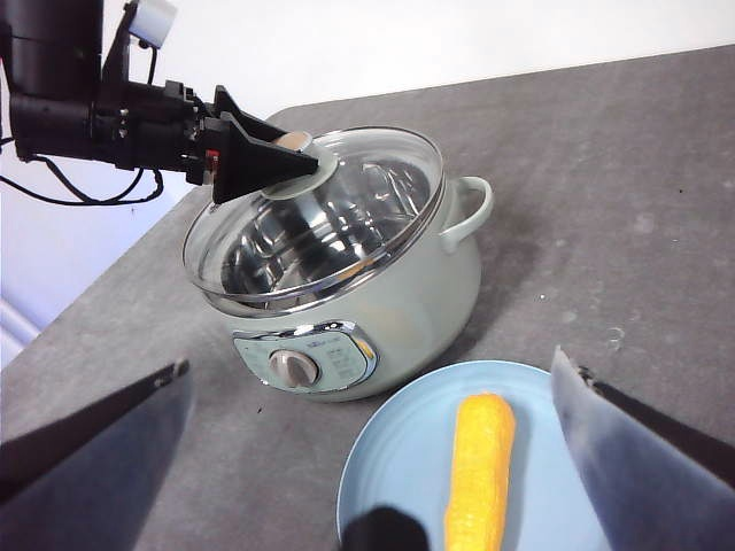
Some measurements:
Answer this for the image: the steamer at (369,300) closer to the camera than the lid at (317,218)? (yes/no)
Yes.
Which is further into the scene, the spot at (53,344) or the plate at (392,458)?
The spot at (53,344), it's more distant.
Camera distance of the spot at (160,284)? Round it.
About 75 cm.
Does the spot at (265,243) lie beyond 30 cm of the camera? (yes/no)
Yes.
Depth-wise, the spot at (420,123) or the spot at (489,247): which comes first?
The spot at (489,247), I think.
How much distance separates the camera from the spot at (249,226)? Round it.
52 cm from the camera.
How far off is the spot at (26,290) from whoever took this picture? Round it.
Roughly 130 cm from the viewpoint.
